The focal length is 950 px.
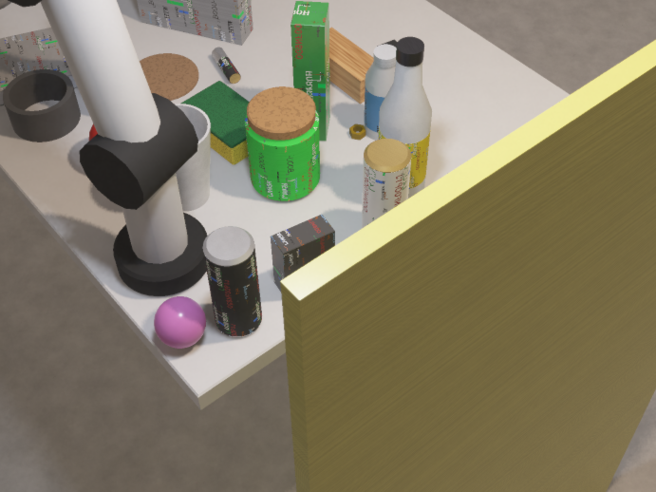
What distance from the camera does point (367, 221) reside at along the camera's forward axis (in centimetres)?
111.1

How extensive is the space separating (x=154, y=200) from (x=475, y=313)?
0.379 metres

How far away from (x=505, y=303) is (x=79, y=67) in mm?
448

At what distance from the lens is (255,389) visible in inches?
76.83

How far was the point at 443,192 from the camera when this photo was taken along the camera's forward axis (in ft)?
2.165

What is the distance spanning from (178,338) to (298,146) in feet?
0.888

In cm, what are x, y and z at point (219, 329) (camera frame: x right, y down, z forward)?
(-12.0, 9.2, 105.2)

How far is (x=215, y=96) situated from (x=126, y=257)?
0.288 meters

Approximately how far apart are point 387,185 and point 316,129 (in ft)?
0.429

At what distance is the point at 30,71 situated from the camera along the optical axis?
1280mm

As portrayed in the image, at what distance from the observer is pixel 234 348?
104.4 cm

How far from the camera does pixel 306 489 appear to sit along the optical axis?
0.814m

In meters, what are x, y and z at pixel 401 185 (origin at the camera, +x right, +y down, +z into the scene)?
(0.081, -0.067, 1.058)

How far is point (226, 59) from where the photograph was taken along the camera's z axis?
1.339 m

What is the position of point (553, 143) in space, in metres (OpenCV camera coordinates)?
(0.168, -0.076, 0.709)

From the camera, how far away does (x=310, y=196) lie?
46.91 inches

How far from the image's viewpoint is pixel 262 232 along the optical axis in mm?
1153
